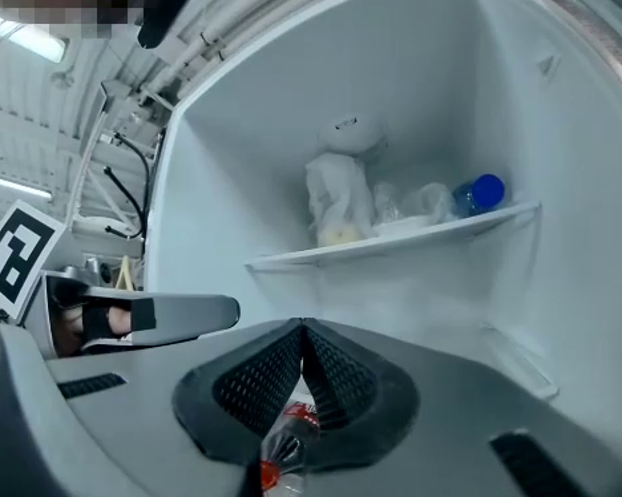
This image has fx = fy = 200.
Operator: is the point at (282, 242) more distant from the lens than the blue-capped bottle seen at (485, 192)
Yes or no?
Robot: Yes.
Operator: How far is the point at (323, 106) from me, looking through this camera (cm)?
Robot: 26.0 cm.
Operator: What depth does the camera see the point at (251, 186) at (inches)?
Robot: 14.5 in.
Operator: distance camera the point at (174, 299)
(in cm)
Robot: 11.3 cm.
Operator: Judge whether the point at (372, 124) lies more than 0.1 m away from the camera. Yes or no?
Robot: Yes.
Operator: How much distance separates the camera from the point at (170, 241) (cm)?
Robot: 22.1 cm.
